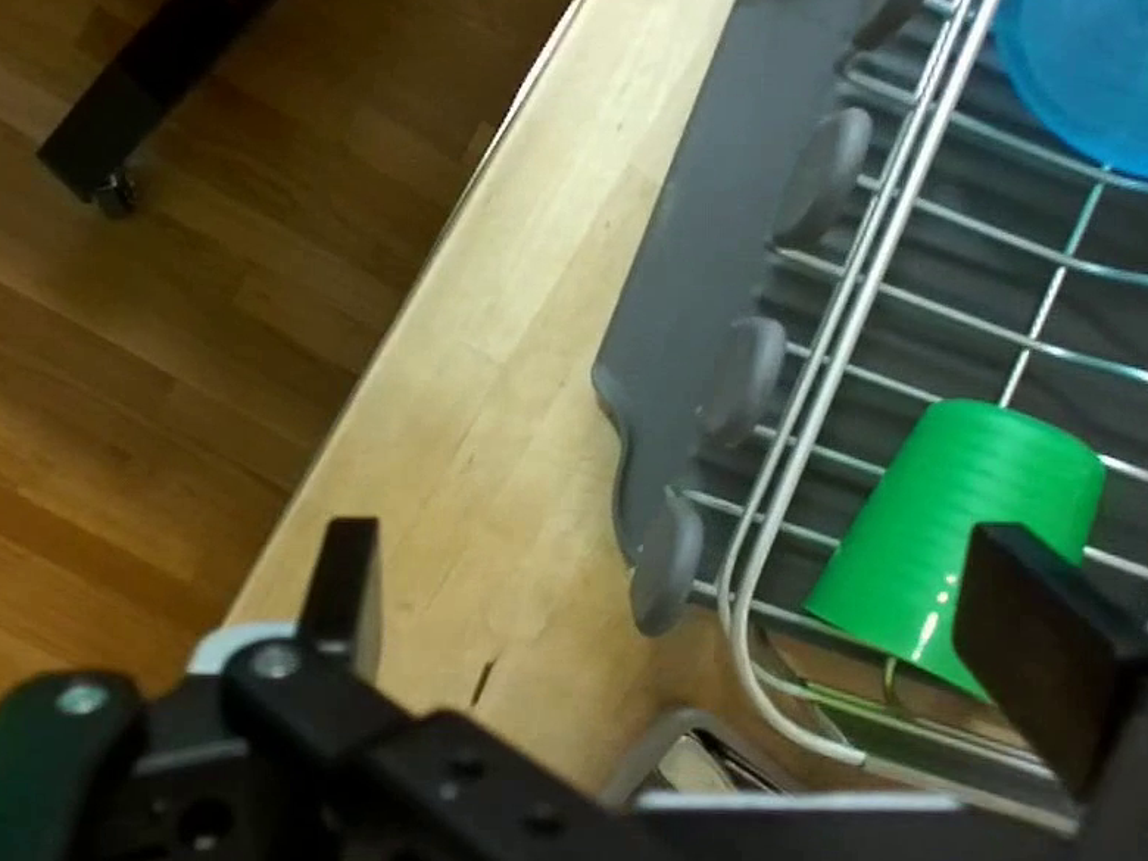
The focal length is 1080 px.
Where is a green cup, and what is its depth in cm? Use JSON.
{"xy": [988, 465], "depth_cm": 34.0}
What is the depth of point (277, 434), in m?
1.37
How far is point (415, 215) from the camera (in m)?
1.31
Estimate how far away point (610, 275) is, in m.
0.42
